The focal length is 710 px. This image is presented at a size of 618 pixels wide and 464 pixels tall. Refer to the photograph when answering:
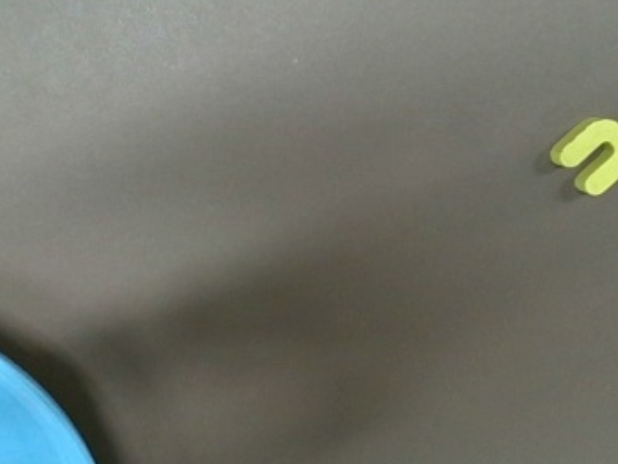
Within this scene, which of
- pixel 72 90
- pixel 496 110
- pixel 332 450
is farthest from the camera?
pixel 332 450

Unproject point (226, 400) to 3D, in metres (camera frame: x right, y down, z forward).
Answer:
(-0.033, 0.067, 0.284)

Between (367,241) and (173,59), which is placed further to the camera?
(367,241)

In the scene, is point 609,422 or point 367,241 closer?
point 367,241

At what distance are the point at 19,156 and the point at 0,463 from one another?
12.5 cm

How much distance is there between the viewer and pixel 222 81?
10.03 inches

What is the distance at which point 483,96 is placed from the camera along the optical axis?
0.878 feet

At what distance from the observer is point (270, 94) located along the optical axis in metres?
0.26

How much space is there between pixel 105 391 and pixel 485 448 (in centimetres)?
15.5

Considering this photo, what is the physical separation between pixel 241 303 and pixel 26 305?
84 millimetres

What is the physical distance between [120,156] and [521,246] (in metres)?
0.15

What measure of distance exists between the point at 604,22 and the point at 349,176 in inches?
4.10

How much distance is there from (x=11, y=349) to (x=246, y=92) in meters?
0.14

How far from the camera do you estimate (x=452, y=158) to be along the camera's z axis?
272 mm

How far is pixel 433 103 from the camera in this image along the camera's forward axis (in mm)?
266

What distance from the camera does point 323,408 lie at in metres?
0.29

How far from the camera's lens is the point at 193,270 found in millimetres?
270

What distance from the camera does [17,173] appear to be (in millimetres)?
253

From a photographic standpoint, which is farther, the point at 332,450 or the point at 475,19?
the point at 332,450

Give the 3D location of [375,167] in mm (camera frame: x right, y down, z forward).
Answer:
(23, -24, 269)

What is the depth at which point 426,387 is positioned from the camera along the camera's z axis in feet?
0.96

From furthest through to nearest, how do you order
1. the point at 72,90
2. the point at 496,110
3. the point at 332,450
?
the point at 332,450 → the point at 496,110 → the point at 72,90

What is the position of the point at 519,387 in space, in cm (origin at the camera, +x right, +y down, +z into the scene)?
(8.2, 6.2, 29.7)
